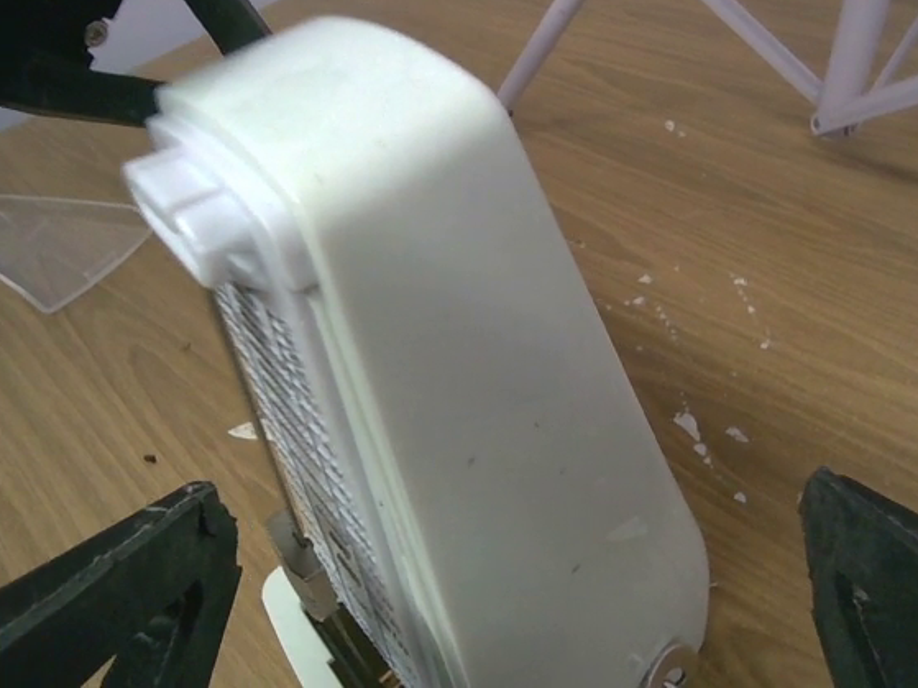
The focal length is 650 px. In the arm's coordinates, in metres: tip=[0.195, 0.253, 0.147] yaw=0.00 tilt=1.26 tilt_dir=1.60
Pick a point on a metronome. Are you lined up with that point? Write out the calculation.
Metronome: at (465, 394)
Where the gripper would land if it went straight down: (520, 517)
Error right in the picture ≈ -0.003 m
Error up in the picture ≈ 0.002 m
Picture right, in the arm's axes = (cos(yaw), sin(yaw)) = (cos(0.00), sin(0.00)) = (1.000, 0.000)
Picture up, in the arm's axes = (-sin(yaw), cos(yaw)) = (0.000, 1.000)
Move = error right × picture right + error up × picture up = -0.003 × (1.000, 0.000) + 0.002 × (0.000, 1.000) = (-0.003, 0.002) m
Goal = tip + move = (0.195, 0.253) + (-0.003, 0.002) = (0.192, 0.255) m
Distance to move = √((-0.003)² + 0.002²) = 0.004 m
Lined up (within 0.02 m)? 0.004 < 0.02, so yes
